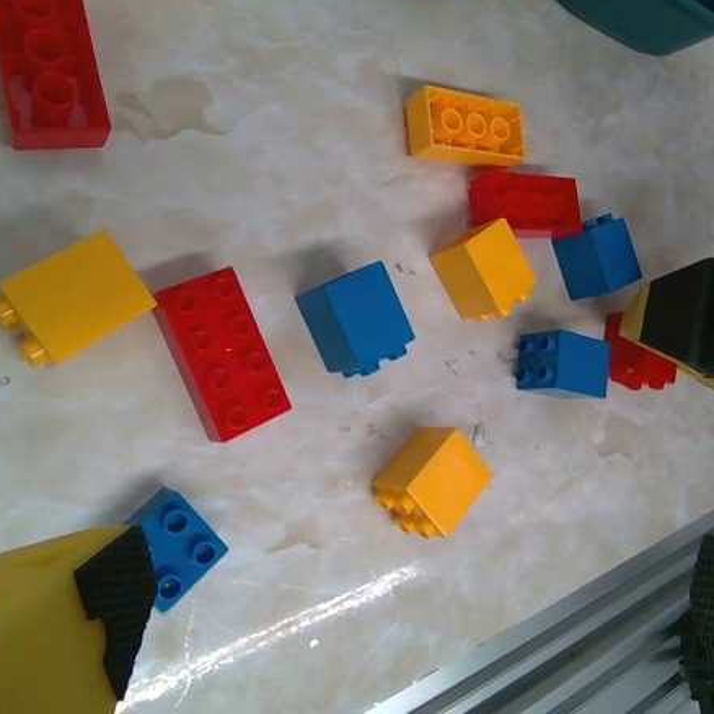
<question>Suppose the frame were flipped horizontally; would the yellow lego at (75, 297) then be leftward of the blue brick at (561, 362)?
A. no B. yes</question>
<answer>A. no</answer>
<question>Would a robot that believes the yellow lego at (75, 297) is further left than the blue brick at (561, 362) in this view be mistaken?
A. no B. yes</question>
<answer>A. no</answer>
